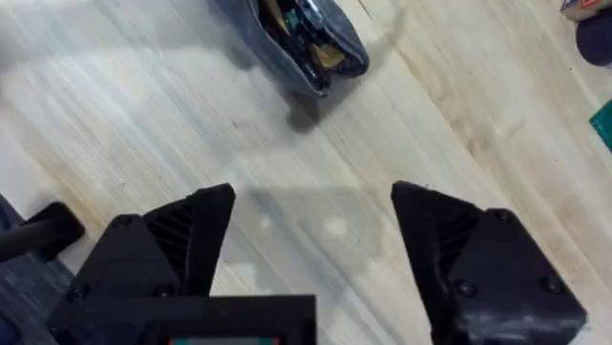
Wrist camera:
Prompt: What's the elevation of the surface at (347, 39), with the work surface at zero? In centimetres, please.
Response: 7.8 cm.

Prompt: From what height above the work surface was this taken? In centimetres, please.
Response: 41.3 cm.

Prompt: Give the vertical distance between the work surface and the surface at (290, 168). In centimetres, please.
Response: 0.0 cm.

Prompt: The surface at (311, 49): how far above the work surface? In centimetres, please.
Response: 3.4 cm.

